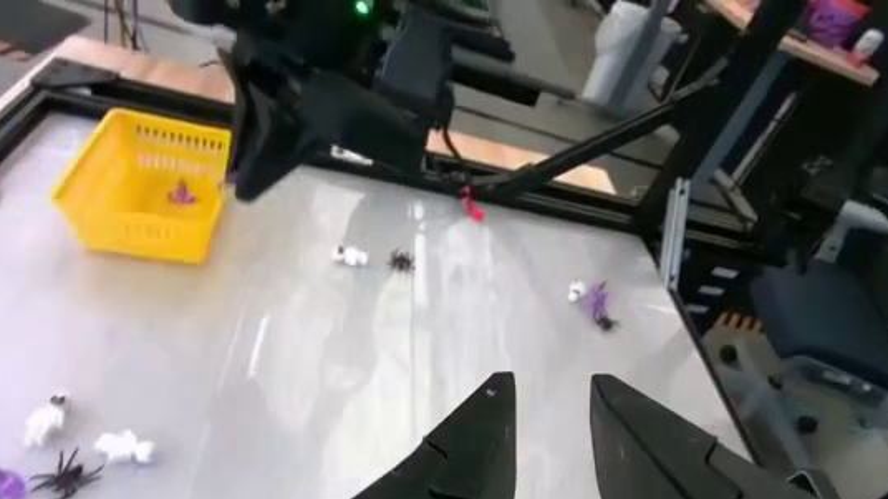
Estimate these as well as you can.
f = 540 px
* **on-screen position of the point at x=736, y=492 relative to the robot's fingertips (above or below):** Below.
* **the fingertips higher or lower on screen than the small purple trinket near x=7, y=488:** Higher.
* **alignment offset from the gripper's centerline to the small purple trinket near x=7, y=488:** Left by 30.4 centimeters, then down by 15.3 centimeters.
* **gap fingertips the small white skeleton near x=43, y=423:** 38.4 centimeters.
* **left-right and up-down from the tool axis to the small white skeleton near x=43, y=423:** Left by 30.5 centimeters, then down by 13.1 centimeters.
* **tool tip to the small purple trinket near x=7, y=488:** 37.6 centimeters.
